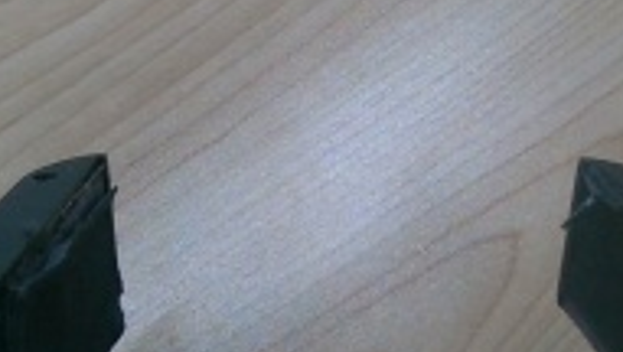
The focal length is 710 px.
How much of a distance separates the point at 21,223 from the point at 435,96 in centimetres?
10.4

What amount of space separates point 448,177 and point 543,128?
0.026m

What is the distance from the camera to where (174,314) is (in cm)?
13.5

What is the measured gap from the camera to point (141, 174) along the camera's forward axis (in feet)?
0.483

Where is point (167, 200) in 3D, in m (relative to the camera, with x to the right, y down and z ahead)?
(-0.030, 0.005, 0.145)

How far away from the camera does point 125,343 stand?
132 mm

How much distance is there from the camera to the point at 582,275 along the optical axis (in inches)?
4.07

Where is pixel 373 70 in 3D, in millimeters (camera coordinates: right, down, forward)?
(14, -24, 164)

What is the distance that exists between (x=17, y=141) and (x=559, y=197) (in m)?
0.116

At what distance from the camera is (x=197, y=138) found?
0.152 metres

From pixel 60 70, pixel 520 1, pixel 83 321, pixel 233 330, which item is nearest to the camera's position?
pixel 83 321

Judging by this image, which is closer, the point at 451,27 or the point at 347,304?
the point at 347,304

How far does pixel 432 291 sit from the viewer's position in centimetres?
14.2

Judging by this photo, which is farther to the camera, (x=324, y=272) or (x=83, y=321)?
(x=324, y=272)

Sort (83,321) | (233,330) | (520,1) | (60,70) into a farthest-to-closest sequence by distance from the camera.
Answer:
(520,1) > (60,70) > (233,330) > (83,321)

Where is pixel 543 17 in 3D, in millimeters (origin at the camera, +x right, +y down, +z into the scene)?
(56, -38, 176)

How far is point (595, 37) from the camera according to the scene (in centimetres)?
17.4

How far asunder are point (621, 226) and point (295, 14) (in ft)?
0.323

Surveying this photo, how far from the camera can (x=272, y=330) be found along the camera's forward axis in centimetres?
13.5

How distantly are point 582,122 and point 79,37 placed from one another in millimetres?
116

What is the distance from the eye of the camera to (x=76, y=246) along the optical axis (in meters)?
0.089

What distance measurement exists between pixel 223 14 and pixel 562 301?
0.324 feet

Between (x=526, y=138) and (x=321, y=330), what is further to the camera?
(x=526, y=138)
